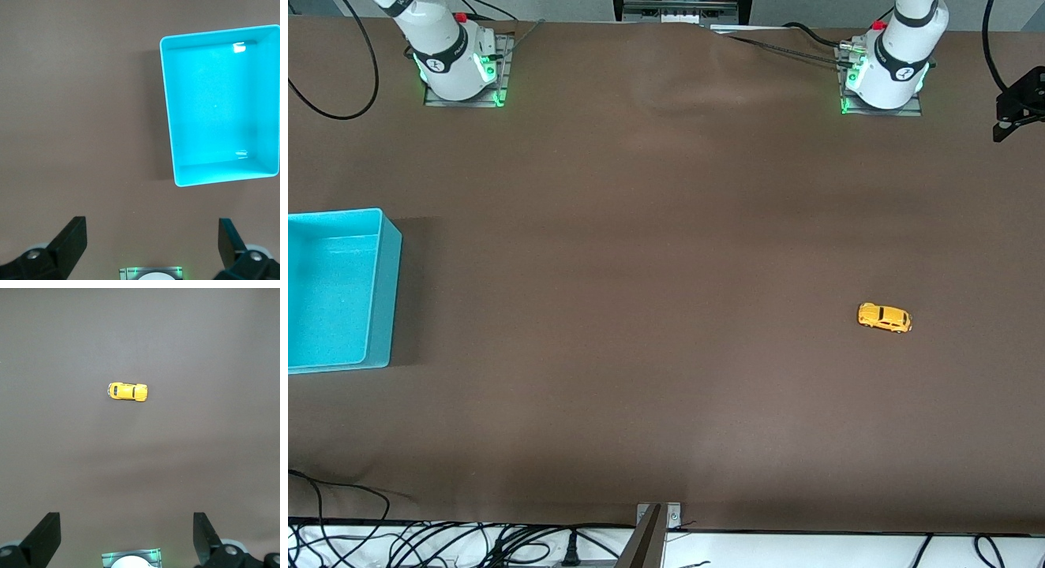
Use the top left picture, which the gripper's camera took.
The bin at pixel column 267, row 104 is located 447 mm from the end effector's fingertips.
